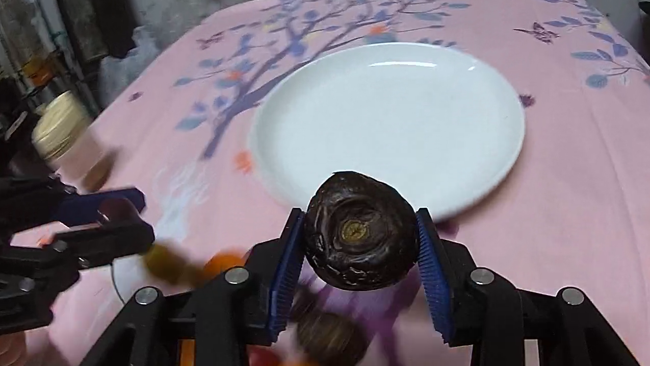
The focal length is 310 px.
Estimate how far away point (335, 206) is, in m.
0.112
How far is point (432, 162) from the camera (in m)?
0.266
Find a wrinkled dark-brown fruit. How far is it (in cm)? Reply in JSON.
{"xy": [360, 226], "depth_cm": 10.9}
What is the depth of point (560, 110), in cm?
28.5
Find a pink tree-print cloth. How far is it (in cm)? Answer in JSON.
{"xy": [612, 203], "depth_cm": 19.4}
